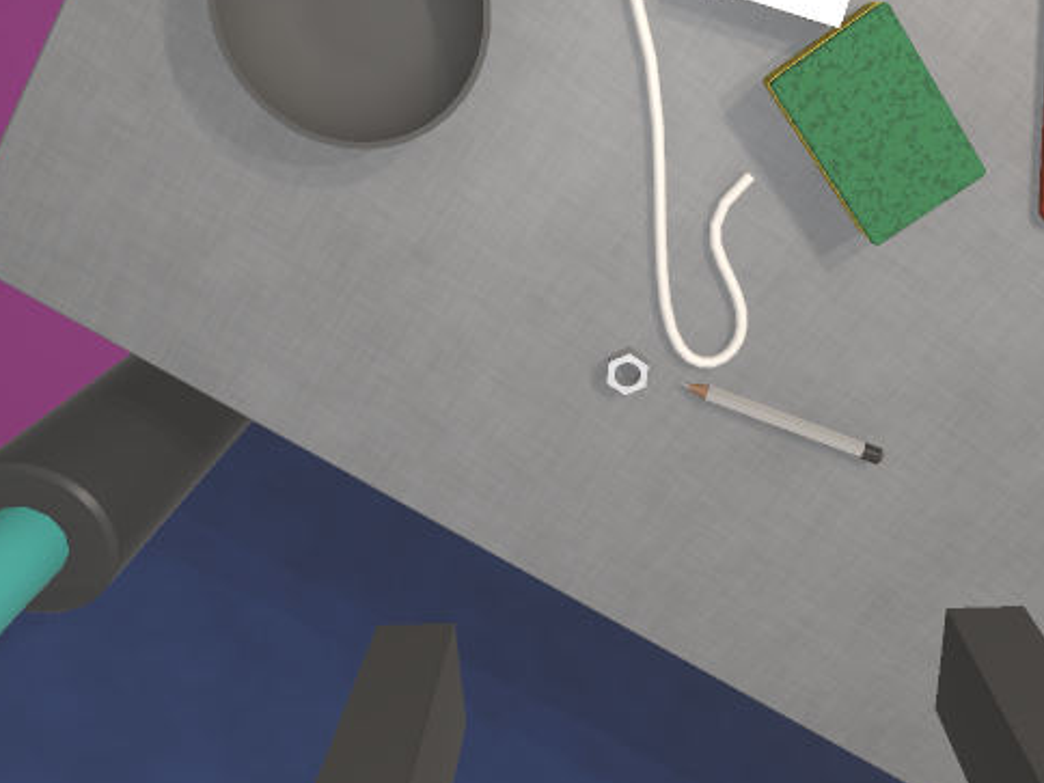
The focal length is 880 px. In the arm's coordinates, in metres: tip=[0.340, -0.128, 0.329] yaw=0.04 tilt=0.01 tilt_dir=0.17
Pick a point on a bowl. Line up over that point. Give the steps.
Bowl: at (348, 1)
Spot straight below the gripper: (644, 239)
Error right in the image: about -0.126 m
Error up in the image: about 0.111 m
Image right, in the arm's axes = (cos(yaw), sin(yaw)) = (cos(0.04), sin(0.04)) = (0.999, 0.040)
Image up, in the arm's axes = (-sin(yaw), cos(yaw)) = (-0.040, 0.999)
Move = error right * image right + error up * image up = -0.126 * (0.999, 0.040) + 0.111 * (-0.040, 0.999) = (-0.130, 0.106) m
Goal = tip + move = (0.340, -0.128) + (-0.130, 0.106) = (0.210, -0.022) m
Distance to move = sqrt((-0.130)^2 + 0.106^2) = 0.168 m
Lined up already (within 0.02 m)? 0.168 >= 0.02, so no
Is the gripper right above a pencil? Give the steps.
Pencil: at (788, 421)
Spot straight below the gripper: (644, 239)
Error right in the image: about 0.070 m
Error up in the image: about -0.095 m
Image right, in the arm's axes = (cos(yaw), sin(yaw)) = (cos(0.04), sin(0.04)) = (0.999, 0.040)
Image up, in the arm's axes = (-sin(yaw), cos(yaw)) = (-0.040, 0.999)
Move = error right * image right + error up * image up = 0.070 * (0.999, 0.040) + (-0.095) * (-0.040, 0.999) = (0.074, -0.092) m
Goal = tip + move = (0.340, -0.128) + (0.074, -0.092) = (0.414, -0.220) m
Distance to move = sqrt(0.074^2 + (-0.092)^2) = 0.118 m
Lined up (within 0.02 m)? 0.118 >= 0.02, so no
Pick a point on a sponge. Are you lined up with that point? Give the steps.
Sponge: at (874, 121)
Spot straight below the gripper: (644, 239)
Error right in the image: about 0.098 m
Error up in the image: about 0.056 m
Image right, in the arm's axes = (cos(yaw), sin(yaw)) = (cos(0.04), sin(0.04)) = (0.999, 0.040)
Image up, in the arm's axes = (-sin(yaw), cos(yaw)) = (-0.040, 0.999)
Move = error right * image right + error up * image up = 0.098 * (0.999, 0.040) + 0.056 * (-0.040, 0.999) = (0.096, 0.060) m
Goal = tip + move = (0.340, -0.128) + (0.096, 0.060) = (0.436, -0.068) m
Distance to move = sqrt(0.096^2 + 0.060^2) = 0.113 m
Lined up (within 0.02 m)? 0.113 >= 0.02, so no
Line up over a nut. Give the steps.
Nut: at (626, 382)
Spot straight below the gripper: (644, 239)
Error right in the image: about -0.011 m
Error up in the image: about -0.072 m
Image right, in the arm's axes = (cos(yaw), sin(yaw)) = (cos(0.04), sin(0.04)) = (0.999, 0.040)
Image up, in the arm's axes = (-sin(yaw), cos(yaw)) = (-0.040, 0.999)
Move = error right * image right + error up * image up = -0.011 * (0.999, 0.040) + (-0.072) * (-0.040, 0.999) = (-0.008, -0.072) m
Goal = tip + move = (0.340, -0.128) + (-0.008, -0.072) = (0.332, -0.200) m
Distance to move = sqrt((-0.008)^2 + (-0.072)^2) = 0.072 m
Lined up already (within 0.02 m)? 0.072 >= 0.02, so no
